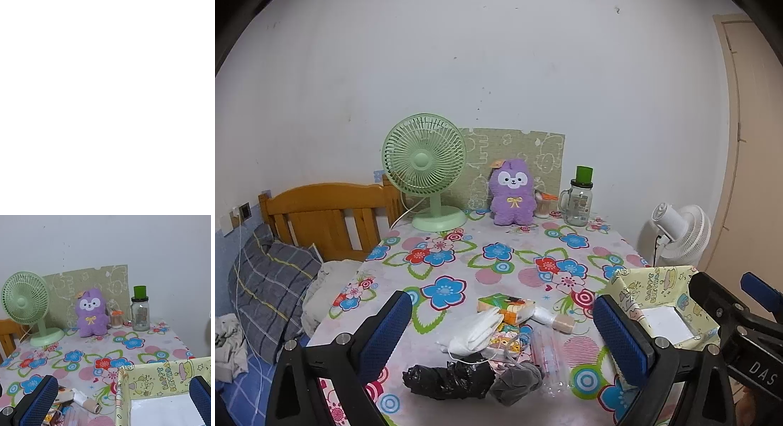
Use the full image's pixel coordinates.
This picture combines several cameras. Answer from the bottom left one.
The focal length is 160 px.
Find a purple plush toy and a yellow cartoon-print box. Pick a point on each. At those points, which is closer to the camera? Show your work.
Purple plush toy: at (91, 313), depth ≈ 66.0 cm
Yellow cartoon-print box: at (176, 385), depth ≈ 30.1 cm
Depths: 30.1 < 66.0
Answer: yellow cartoon-print box
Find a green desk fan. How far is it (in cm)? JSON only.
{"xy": [26, 304], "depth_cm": 51.1}
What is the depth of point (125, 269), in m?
0.717
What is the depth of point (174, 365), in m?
0.290
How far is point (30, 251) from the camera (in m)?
0.627
